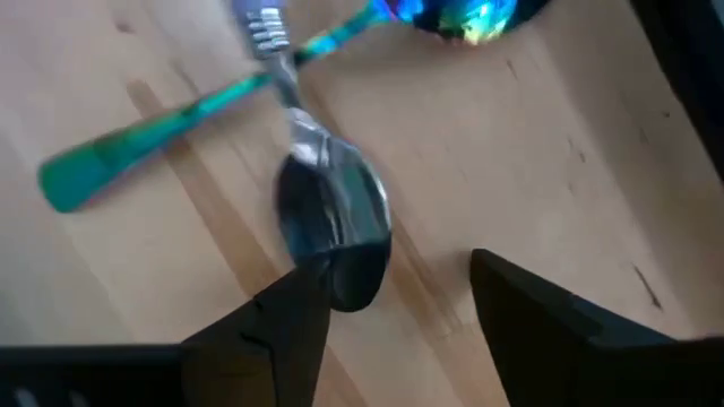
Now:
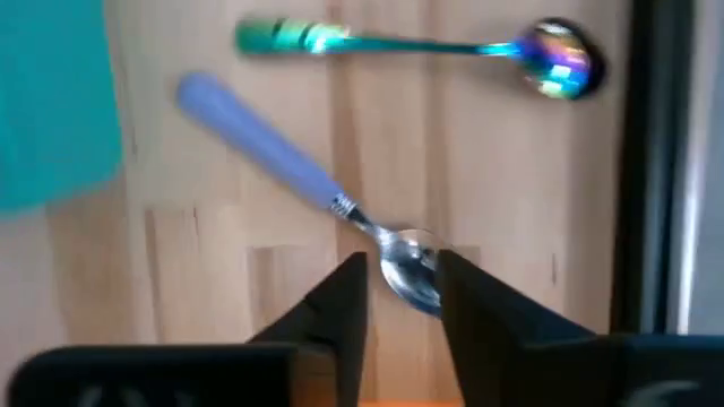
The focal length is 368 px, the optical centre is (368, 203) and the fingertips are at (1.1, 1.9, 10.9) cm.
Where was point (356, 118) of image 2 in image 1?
[235, 209]
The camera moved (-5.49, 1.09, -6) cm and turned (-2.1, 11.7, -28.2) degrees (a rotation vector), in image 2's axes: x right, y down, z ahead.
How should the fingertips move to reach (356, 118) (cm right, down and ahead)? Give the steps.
In image 1: (235, 209)
Lens distortion: small
With the camera's turn undone = (235, 209) rotated by (2.1, -11.7, 28.2) degrees = (163, 106)
Shift in x = 163 − 356 = -193 px
Pixels from centre = 163 − 368 = -205 px
Depth = (focal length × move right − pixels from centre × move ahead) / shift = (368 × (-5.49) − (-205) × (-6)) / (-193) = (-2020.32 − 1230) / (-193) = -3250.32 / (-193) = 16.8 cm
Right of the camera = (x − centre x) × depth / focal length = (356 − 368) × 16.8 / 368 = -0.5 cm
Down from the camera = (y − centre y) × depth / focal length = (118 − 203) × 16.8 / 368 = -3.9 cm
From the fingertips = (right, down, depth) − fingertips = (-0.5, -3.9, 16.8) − (1.1, 1.9, 10.9) = (-1.6, -5.8, 5.9) cm
If I closed now, would that point be between the fingertips? no
